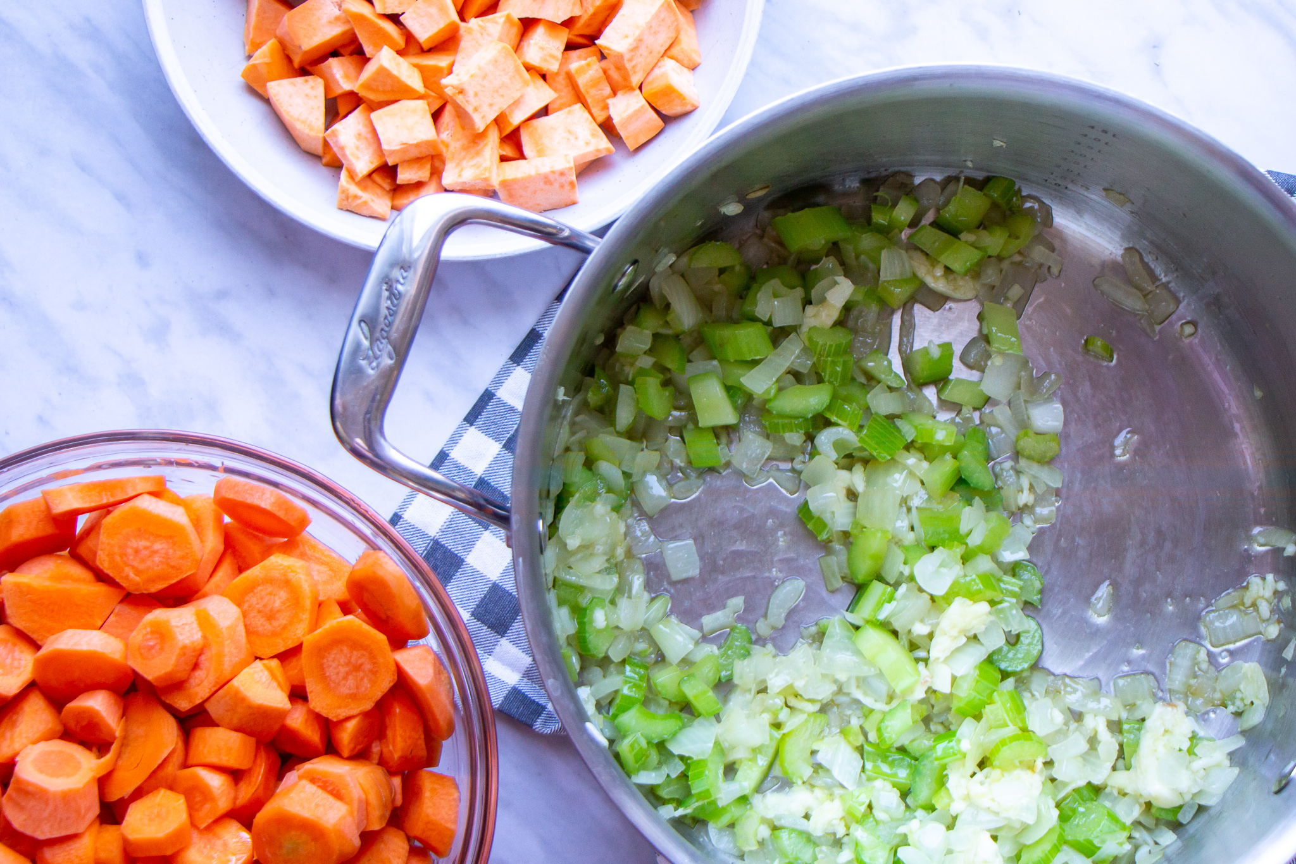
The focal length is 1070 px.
Q1. Work out how far the orange sweet potato cube located at 565,136 is from the camera's viewpoint. Answer in mm. Tell me briefly.
A1. Estimated at 351mm.

Q2. Find out if the pot handle is farther than 340mm from the camera
(Y/N)
A2. N

Q3. I'm trying to figure out if the sliced carrot located at 99,494 or the gingham kitchen towel located at 485,545 is closer to the camera. Which? Tell me briefly.
A3. Should be the sliced carrot.

Q4. Please tell me the depth of the diced celery piece located at 812,228 as seen from the camera. Answer in mm. Answer in a sentence.
A4. That's 349mm.

Q5. If I'm looking through this camera, how far away is the spot at pixel 1081,445? Answer in mm. Tell me briefly.
A5. Maybe 367mm.

